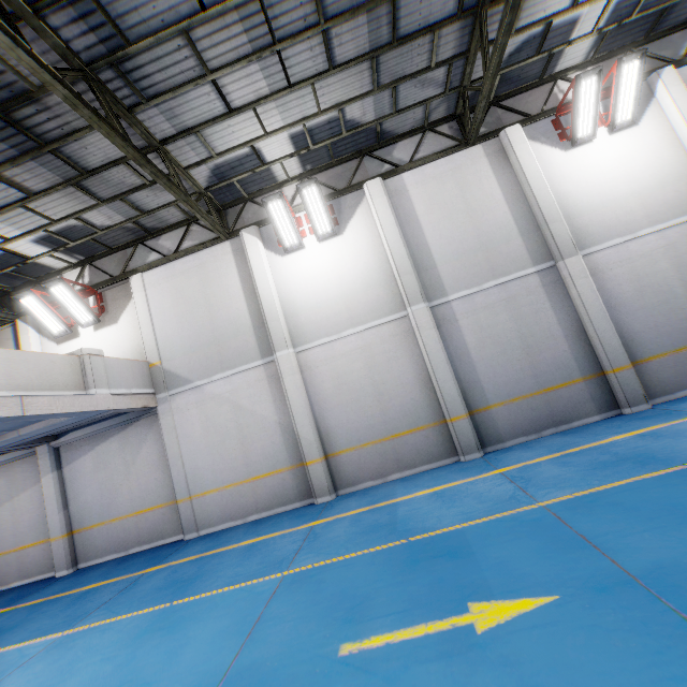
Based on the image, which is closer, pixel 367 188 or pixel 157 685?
pixel 157 685

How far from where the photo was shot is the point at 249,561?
6348mm

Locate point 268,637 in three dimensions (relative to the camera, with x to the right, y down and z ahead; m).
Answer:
(-0.84, 3.31, 3.87)

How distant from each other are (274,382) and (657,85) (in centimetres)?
1291

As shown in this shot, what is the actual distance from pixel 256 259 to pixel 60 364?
17.5ft

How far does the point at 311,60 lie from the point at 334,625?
9.64m

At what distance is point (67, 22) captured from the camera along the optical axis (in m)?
5.42

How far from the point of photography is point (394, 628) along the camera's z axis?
3365 mm

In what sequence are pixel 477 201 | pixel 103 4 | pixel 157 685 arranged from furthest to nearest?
pixel 477 201, pixel 103 4, pixel 157 685

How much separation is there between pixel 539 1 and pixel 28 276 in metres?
15.8

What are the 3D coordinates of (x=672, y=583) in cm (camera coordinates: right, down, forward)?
(273, 199, 285)

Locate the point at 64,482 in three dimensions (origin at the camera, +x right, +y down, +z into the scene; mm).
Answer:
(-8509, 4246, 10492)

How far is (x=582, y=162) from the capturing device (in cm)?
921

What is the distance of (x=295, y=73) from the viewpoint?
7.36 m

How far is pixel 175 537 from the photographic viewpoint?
9758mm

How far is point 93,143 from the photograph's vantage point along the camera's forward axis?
7484mm

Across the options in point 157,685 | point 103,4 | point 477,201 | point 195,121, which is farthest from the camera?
point 477,201

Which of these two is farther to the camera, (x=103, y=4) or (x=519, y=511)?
(x=103, y=4)

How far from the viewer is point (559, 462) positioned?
6422mm

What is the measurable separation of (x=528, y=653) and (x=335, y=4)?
9509mm

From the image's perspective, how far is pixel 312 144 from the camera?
9430 mm

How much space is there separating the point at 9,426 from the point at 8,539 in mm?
5781

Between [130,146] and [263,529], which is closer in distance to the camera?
[130,146]
